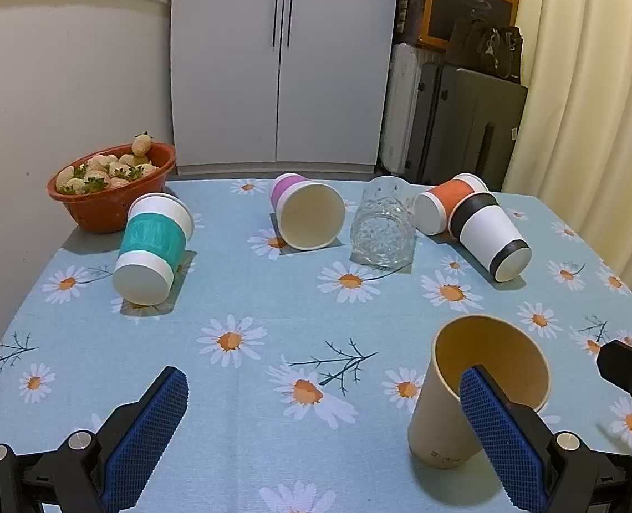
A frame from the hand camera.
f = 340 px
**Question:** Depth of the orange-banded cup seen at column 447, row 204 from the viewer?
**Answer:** 39.1 cm

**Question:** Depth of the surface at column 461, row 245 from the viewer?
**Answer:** 40.9 cm

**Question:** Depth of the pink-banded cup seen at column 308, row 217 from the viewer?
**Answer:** 36.1 cm

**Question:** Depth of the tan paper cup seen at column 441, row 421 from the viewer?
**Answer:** 15.3 cm

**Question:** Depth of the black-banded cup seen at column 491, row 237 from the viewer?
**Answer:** 34.0 cm

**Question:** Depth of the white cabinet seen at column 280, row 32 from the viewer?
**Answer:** 128.5 cm

